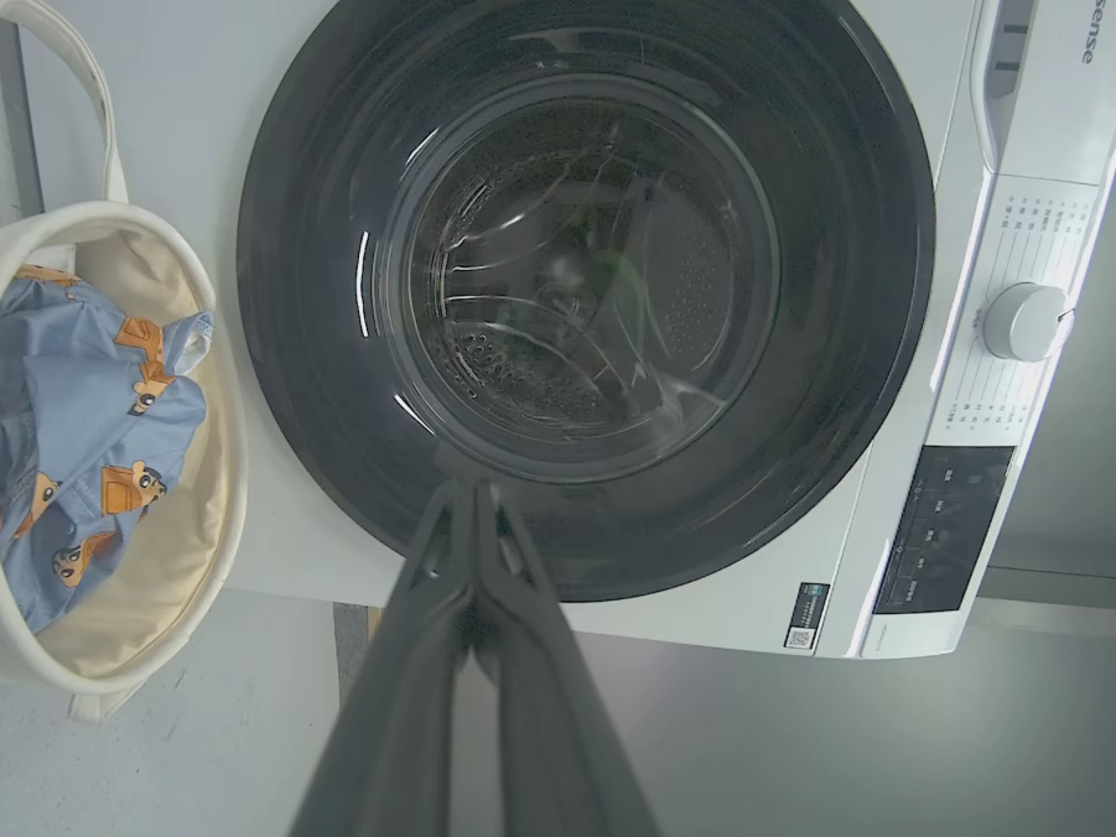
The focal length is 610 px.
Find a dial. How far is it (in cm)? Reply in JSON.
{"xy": [1029, 313], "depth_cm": 43.9}
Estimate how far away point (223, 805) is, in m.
0.991
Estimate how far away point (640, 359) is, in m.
0.502
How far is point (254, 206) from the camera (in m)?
0.447
